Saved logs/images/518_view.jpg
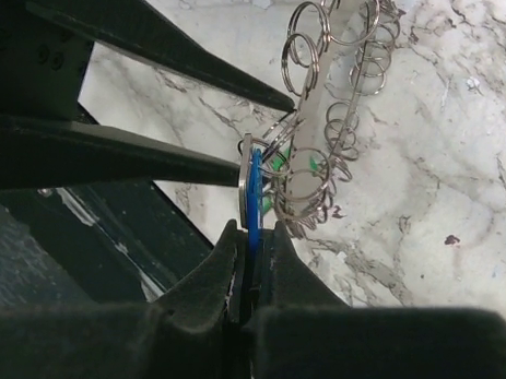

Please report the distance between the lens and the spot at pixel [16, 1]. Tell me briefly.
Maybe 9.8 cm.

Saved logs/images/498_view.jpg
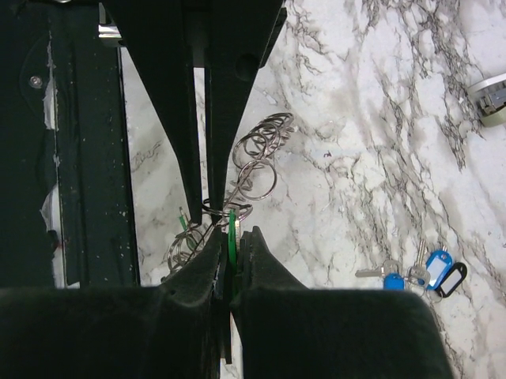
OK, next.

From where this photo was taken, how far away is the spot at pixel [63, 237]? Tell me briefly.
Looks like 28.9 cm.

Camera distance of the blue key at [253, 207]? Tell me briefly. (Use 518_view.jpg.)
Depth: 12.5 cm.

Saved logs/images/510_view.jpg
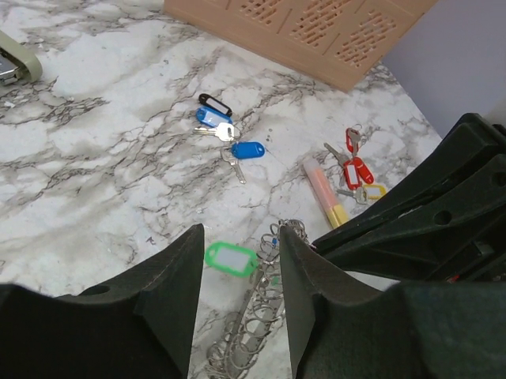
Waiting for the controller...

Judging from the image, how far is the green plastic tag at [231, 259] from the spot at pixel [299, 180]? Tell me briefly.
Just about 15.0 cm.

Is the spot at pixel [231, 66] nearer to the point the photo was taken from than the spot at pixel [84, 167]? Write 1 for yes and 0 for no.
0

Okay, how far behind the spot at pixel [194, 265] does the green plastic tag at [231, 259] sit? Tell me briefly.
Close to 21.0 cm.

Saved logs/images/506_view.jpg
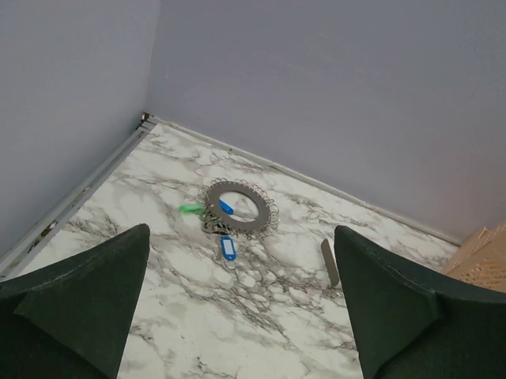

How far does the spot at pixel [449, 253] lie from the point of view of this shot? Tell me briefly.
About 79.3 cm from the camera.

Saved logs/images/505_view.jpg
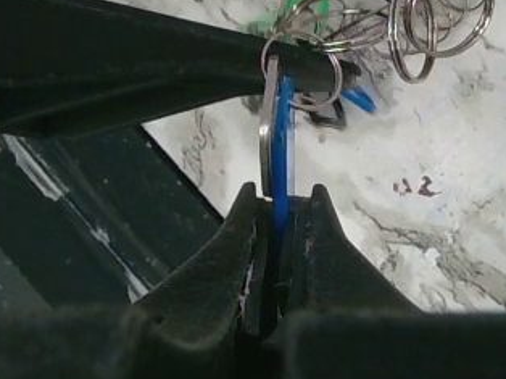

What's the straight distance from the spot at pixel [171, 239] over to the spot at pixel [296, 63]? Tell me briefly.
Around 23.0 cm, point to point.

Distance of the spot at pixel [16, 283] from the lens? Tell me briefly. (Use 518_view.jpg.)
Close to 41.4 cm.

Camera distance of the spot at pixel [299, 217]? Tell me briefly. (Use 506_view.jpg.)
The spot at pixel [299, 217] sits about 67.4 cm away.

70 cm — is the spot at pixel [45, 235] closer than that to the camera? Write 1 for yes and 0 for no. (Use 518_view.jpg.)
1

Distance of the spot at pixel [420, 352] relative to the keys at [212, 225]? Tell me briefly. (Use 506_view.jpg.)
Roughly 50.3 cm.

